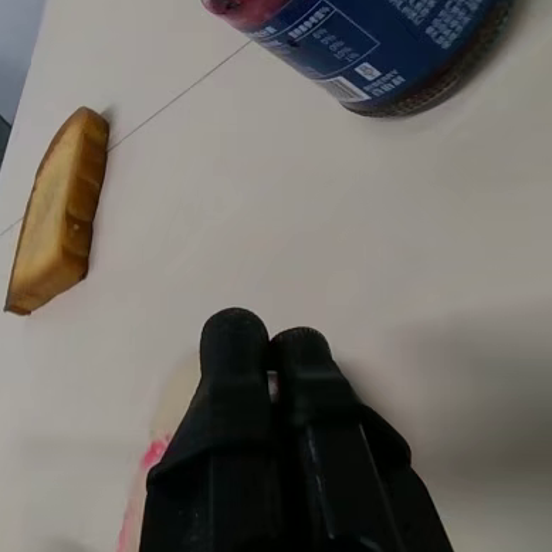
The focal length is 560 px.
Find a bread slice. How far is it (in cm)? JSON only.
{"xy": [57, 233], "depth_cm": 35.3}
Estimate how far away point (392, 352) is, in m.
0.142
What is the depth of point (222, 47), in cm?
27.4
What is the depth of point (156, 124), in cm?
31.7
